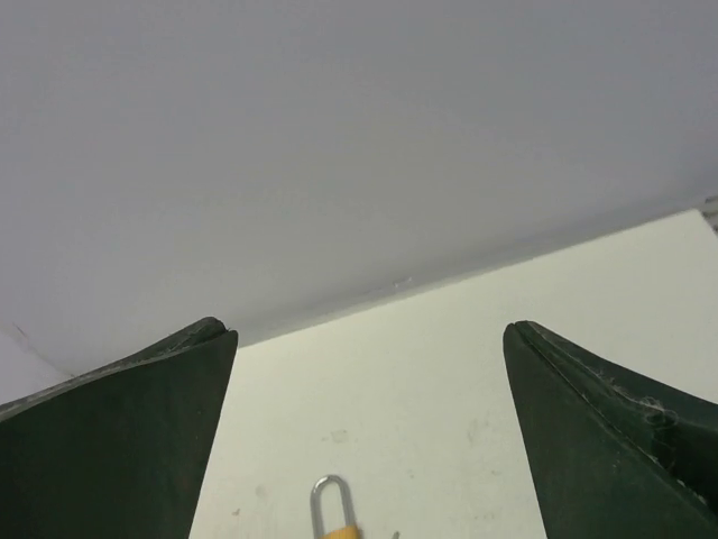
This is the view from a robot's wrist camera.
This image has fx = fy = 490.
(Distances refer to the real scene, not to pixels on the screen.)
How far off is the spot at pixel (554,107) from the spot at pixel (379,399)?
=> ~16.4 inches
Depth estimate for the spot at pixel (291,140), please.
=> ~23.5 inches
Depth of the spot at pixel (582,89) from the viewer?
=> ~20.9 inches
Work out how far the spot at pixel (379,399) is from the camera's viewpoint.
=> ~25.0 inches
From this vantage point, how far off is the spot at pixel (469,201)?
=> ~25.5 inches
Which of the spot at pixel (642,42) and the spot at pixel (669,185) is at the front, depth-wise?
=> The spot at pixel (642,42)
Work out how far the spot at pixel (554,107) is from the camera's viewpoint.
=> ~21.6 inches
